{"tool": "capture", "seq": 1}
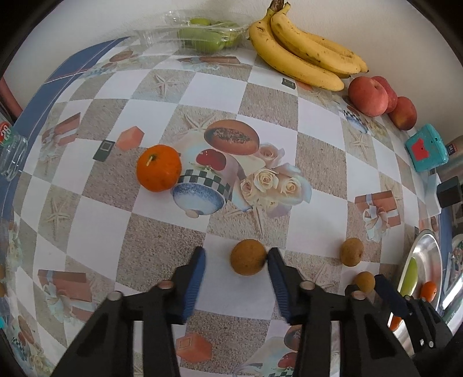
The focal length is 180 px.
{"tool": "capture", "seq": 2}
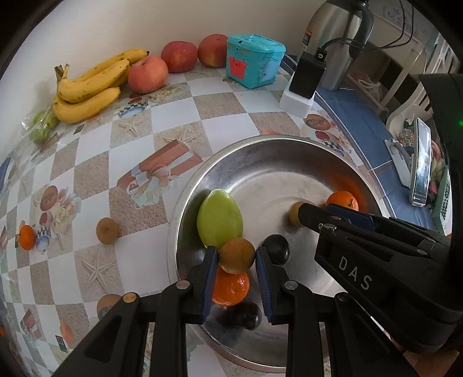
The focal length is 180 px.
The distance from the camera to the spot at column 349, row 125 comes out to 26 cm.
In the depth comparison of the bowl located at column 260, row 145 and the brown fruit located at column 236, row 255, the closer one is the brown fruit.
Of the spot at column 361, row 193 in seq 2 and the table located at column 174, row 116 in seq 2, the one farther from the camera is the table located at column 174, row 116 in seq 2.
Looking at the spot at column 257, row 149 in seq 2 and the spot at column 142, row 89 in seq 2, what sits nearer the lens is the spot at column 257, row 149 in seq 2.
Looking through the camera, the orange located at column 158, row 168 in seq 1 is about 12 cm away.
